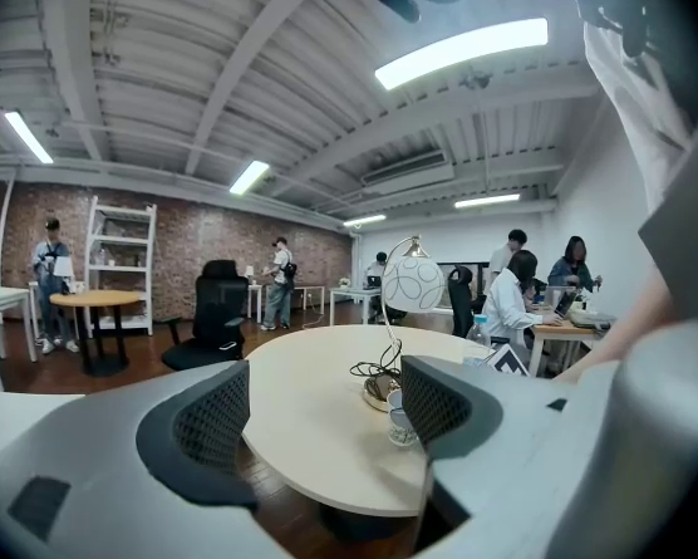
Find the distance between point (214,143) and the camera.
1: 3.7 ft 2: 6.7 ft
2
What is the Euclidean distance between point (362,235) and point (167,162)?
1: 33.7 ft 2: 10.7 ft 3: 59.8 ft 4: 19.0 ft
4
Tell me the distance from the viewpoint to point (413,179).
1: 5.7 ft 2: 3.3 ft 3: 9.8 ft
3
Estimate, in the real 3D scene, the distance from point (214,143) to point (352,265).
1: 31.7 ft 2: 17.8 ft 3: 56.6 ft
2
Not the pixel distance, the real one: how far is point (216,274) from point (413,179)?
1: 10.7 ft 2: 1.2 ft 3: 5.1 ft 4: 2.4 ft
1
Need to know if point (216,274) is further from the camera than point (352,265).
1: Yes 2: No
2
